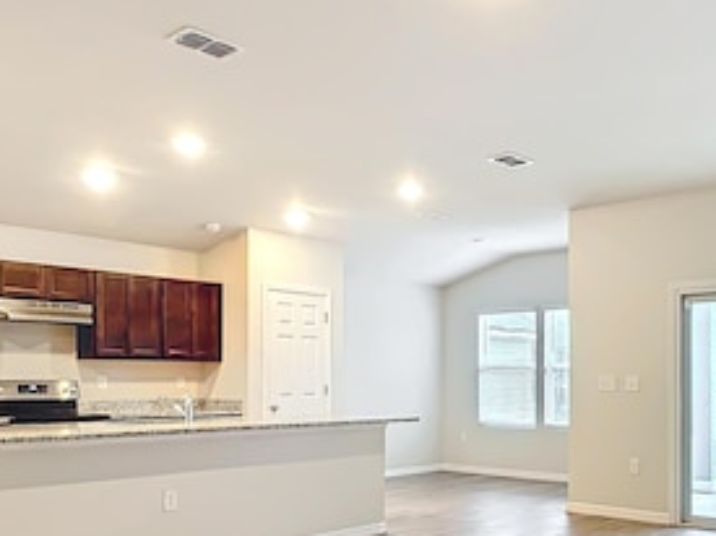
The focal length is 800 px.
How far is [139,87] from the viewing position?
15.9 ft

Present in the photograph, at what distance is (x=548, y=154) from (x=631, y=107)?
1030 mm

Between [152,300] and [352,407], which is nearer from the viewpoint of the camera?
[152,300]

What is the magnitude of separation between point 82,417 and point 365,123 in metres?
4.01

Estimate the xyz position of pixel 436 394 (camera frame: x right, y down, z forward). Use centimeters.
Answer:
(107, 171, 1059)

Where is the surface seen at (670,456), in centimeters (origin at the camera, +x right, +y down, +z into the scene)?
(259, 155, 619)

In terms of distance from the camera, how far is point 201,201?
23.4 ft

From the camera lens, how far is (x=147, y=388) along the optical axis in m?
8.05

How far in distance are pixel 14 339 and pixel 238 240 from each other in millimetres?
2134

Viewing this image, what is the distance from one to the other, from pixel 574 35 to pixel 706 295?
3.23m

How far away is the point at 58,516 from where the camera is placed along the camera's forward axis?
15.0 ft

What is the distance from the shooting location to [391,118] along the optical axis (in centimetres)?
518

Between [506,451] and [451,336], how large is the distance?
1.76 meters

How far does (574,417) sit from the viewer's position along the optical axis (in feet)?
22.6

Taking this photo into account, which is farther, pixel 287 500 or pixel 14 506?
pixel 287 500

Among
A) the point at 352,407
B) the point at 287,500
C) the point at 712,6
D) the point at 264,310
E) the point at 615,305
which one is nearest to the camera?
the point at 712,6

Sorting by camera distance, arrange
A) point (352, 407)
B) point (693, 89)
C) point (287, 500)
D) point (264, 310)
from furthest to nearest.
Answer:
point (352, 407), point (264, 310), point (287, 500), point (693, 89)

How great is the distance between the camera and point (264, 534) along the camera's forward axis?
544 cm

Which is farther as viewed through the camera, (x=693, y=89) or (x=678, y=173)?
(x=678, y=173)

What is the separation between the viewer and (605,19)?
12.1ft

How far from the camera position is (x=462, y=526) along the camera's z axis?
6361mm

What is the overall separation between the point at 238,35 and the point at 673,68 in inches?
86.1

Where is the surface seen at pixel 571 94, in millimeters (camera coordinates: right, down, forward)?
(1241, -980, 4612)
